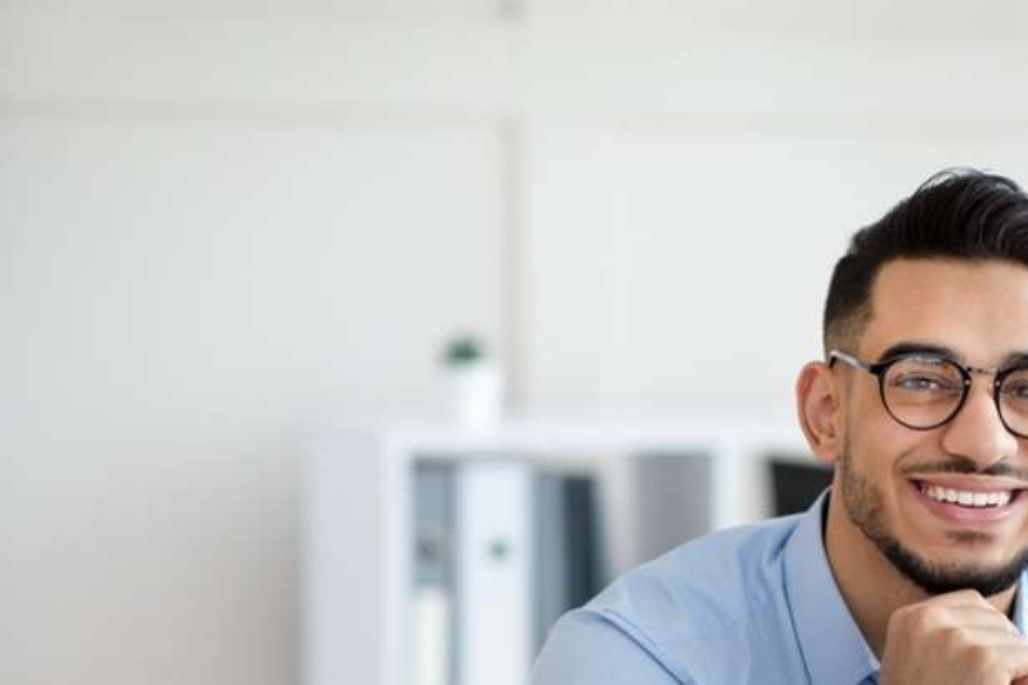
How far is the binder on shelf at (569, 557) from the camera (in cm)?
359.2
